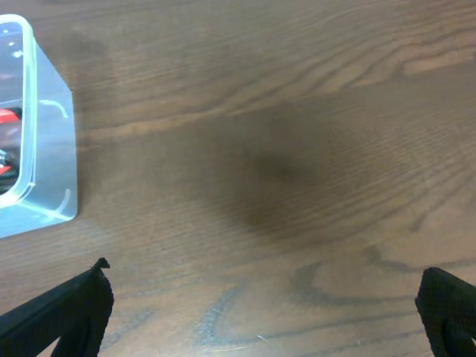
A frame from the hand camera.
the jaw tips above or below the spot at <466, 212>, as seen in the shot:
Below
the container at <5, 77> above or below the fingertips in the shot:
Above
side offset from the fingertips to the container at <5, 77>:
Left by 10.6 in
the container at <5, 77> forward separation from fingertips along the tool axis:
10.7 in
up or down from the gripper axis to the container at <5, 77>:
Up
